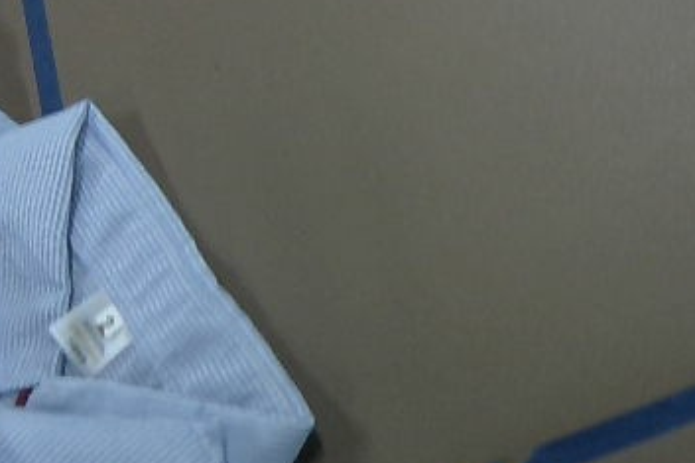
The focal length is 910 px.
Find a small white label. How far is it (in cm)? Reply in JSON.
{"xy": [93, 333], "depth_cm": 33.4}
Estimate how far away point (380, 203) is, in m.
0.324
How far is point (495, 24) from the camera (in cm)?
33.6
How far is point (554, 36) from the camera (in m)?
0.328
